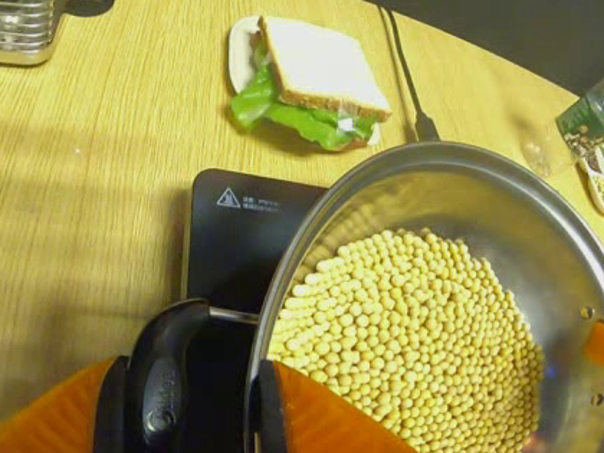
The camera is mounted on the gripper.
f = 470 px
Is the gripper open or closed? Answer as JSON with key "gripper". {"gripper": "open"}
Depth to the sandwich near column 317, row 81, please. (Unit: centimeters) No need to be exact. 35 cm
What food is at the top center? a sandwich
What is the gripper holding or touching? the pot, near its handle
